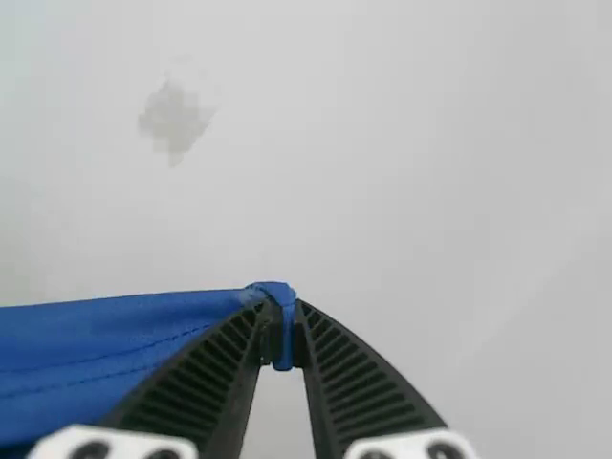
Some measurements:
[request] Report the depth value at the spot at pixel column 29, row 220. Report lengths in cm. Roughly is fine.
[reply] roughly 46 cm
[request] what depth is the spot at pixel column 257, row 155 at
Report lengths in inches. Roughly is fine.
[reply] roughly 18 in
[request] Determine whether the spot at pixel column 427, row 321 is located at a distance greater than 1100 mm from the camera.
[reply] no
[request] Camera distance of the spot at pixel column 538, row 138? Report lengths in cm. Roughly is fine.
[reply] roughly 45 cm
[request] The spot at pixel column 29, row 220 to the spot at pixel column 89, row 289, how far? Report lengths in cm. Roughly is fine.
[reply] roughly 10 cm
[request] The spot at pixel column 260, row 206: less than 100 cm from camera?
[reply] yes
